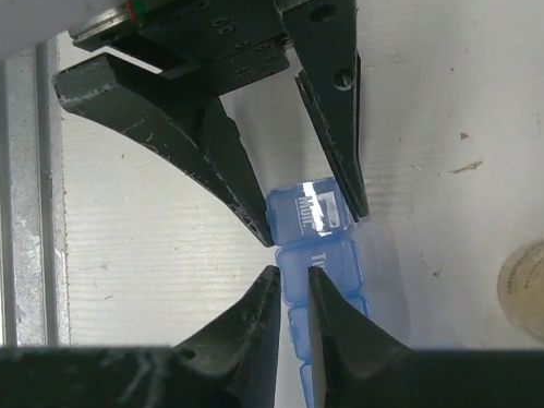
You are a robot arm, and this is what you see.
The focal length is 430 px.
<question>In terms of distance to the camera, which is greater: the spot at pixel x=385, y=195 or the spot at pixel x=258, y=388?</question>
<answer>The spot at pixel x=385, y=195.</answer>
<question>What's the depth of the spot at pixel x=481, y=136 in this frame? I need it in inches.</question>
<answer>8.4 inches.</answer>
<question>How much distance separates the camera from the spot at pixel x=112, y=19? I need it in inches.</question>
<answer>5.1 inches.</answer>
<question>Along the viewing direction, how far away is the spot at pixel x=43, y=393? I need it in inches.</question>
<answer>1.3 inches.</answer>
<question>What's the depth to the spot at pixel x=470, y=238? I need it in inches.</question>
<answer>8.3 inches.</answer>
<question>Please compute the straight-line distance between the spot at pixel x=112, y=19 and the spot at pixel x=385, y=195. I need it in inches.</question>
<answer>5.9 inches.</answer>
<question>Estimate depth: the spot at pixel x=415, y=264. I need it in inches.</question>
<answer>8.5 inches.</answer>
